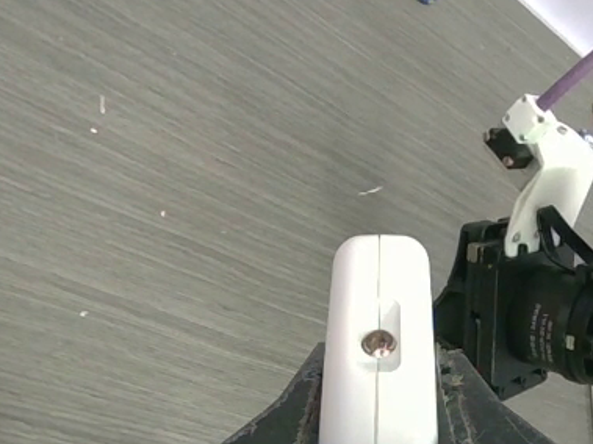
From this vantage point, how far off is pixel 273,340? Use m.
0.400 m.

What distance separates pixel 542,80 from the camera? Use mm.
689 mm.

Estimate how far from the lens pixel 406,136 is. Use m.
0.533 m.

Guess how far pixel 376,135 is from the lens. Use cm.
51.3 cm.

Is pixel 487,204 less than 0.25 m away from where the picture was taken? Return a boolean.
False

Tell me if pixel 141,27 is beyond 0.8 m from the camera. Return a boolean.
False

